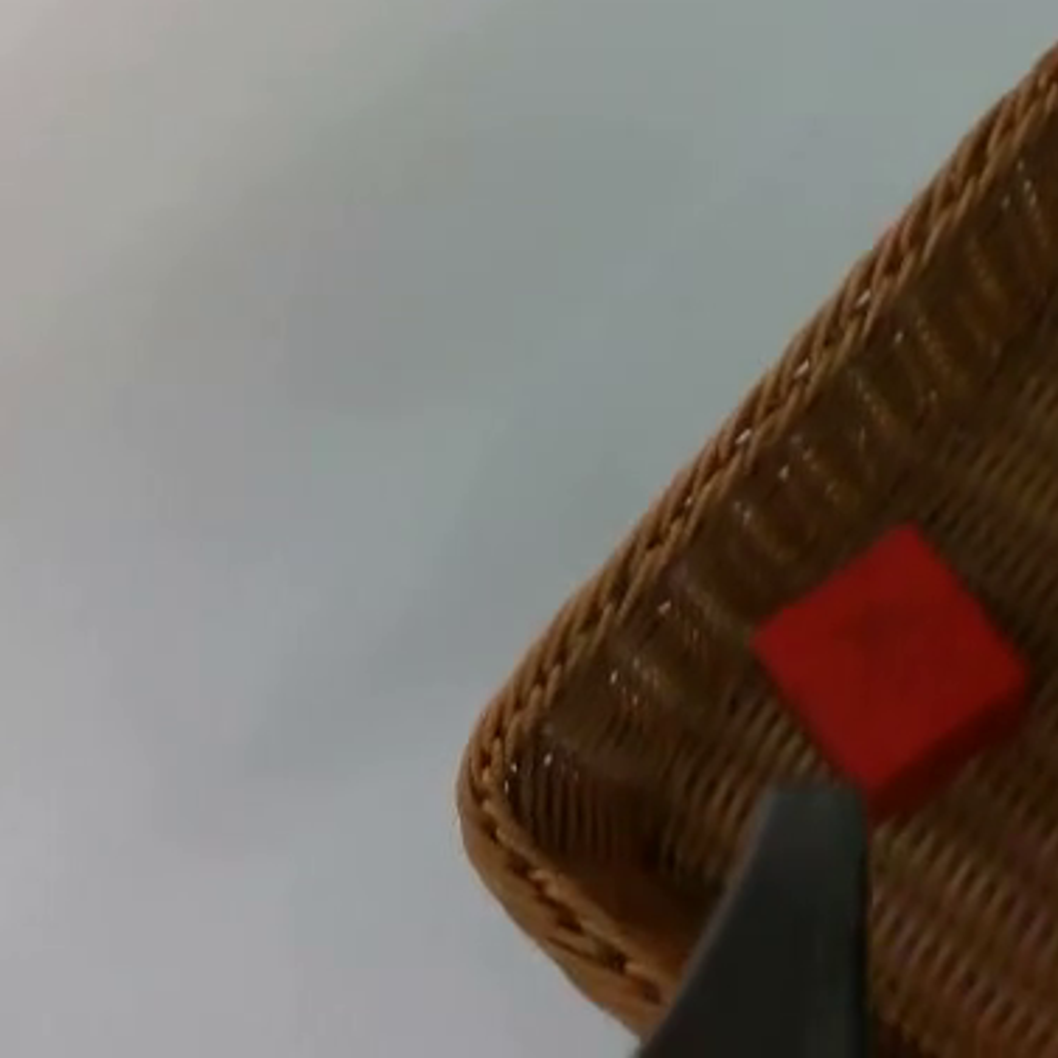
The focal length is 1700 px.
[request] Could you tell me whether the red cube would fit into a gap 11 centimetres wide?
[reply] Yes.
